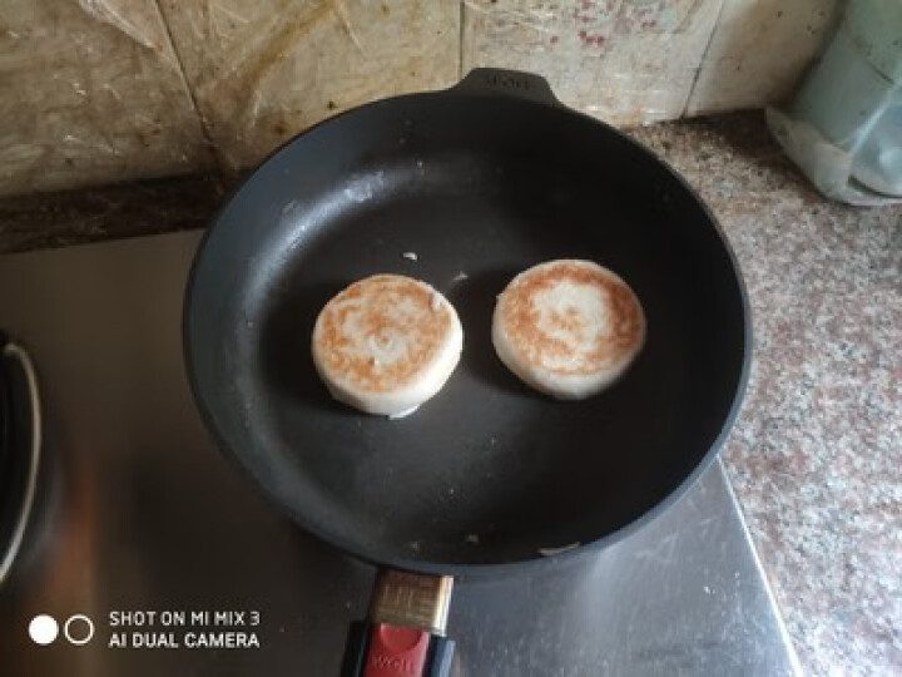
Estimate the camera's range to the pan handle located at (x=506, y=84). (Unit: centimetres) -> around 69.5 centimetres
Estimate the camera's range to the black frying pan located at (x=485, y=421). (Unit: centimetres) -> around 67.5 centimetres
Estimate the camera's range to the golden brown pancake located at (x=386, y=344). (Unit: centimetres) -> around 67.4 centimetres
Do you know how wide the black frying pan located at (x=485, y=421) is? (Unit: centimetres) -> around 26.6 centimetres
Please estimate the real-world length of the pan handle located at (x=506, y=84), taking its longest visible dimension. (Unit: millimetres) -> around 62 millimetres
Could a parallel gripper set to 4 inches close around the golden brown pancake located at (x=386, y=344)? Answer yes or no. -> yes
